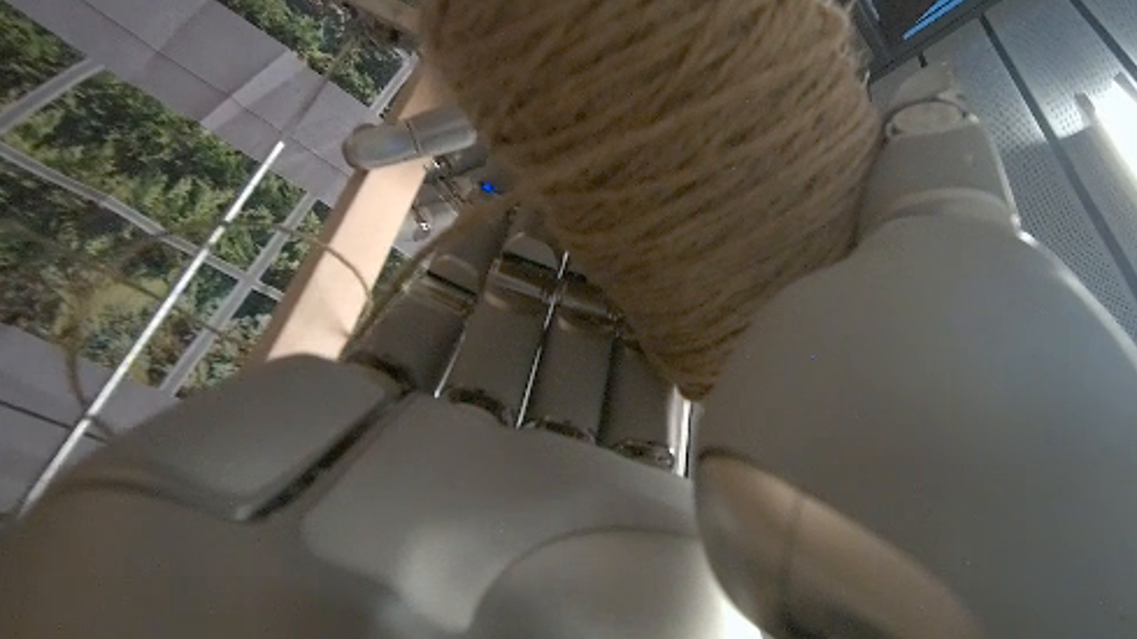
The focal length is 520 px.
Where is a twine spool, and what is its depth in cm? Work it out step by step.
Location: (640, 45)
Opposite edges: (518, 190), (822, 0)
Span in pixels = √((822 − 518)² + (190 − 0)²) = 358 px
Real span ≈ 5.3 cm
Distance from the camera = focal length × real span / span in pixels = 520 × 5.3 / 358 = 7.7 cm
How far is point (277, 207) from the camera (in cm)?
54.5
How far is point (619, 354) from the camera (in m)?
0.109
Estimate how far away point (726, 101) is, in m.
0.075
